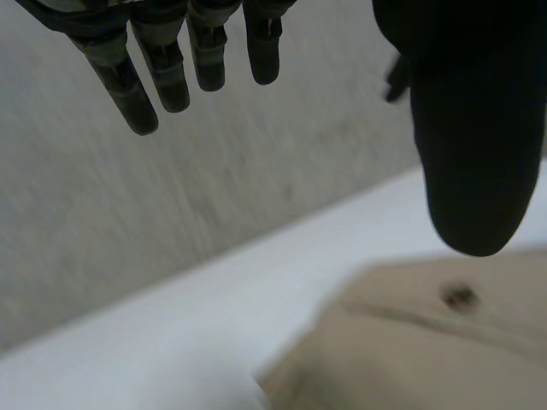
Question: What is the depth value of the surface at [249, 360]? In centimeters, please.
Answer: 37.1 cm

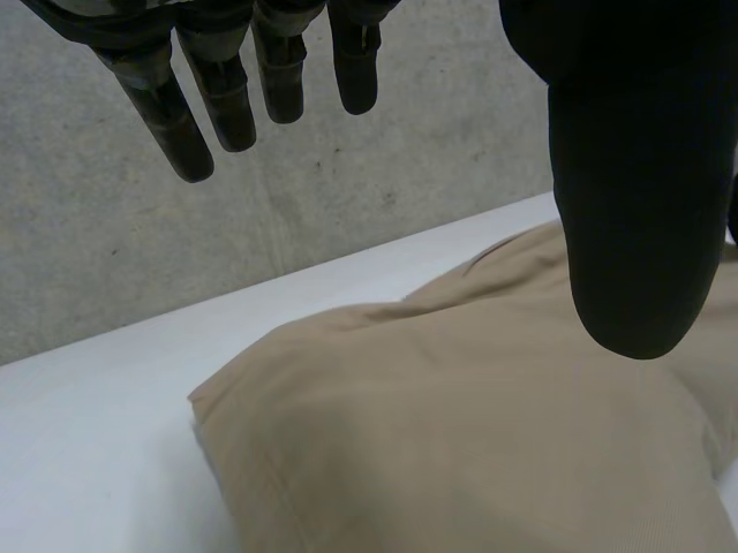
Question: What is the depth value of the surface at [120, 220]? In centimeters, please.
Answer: 58.9 cm

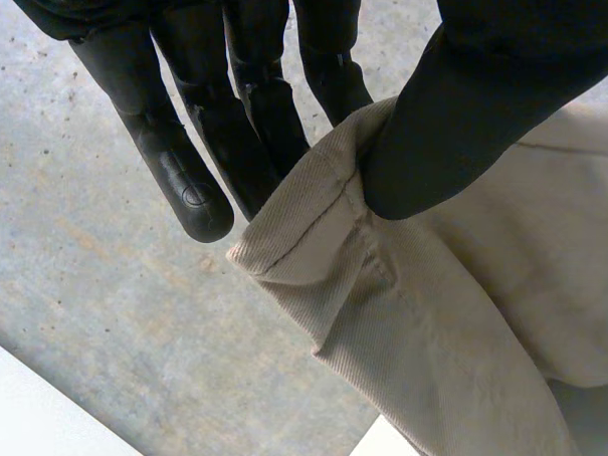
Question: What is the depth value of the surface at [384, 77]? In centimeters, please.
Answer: 72.8 cm

